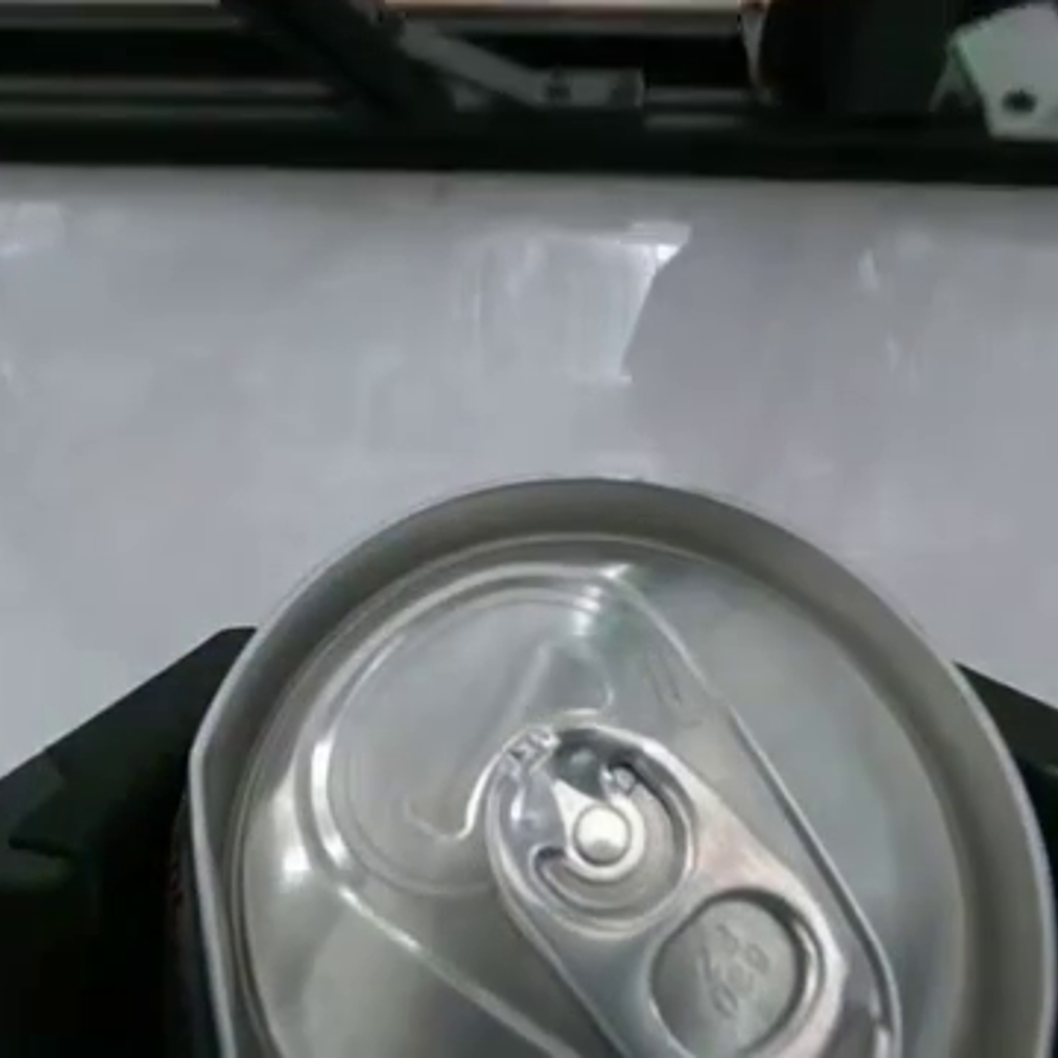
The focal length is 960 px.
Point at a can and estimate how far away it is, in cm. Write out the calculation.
Pixel: (609, 809)
Edge pixels: (192, 768), (1012, 768)
Size in the image = 1012 - 192 = 820 px
True size ≈ 6.1 cm
Distance from the camera = focal length × true size / size in the image = 960 × 6.1 / 820 = 7.1 cm
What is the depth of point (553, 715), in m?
0.08
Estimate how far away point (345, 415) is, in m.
0.27
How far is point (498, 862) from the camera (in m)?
0.07
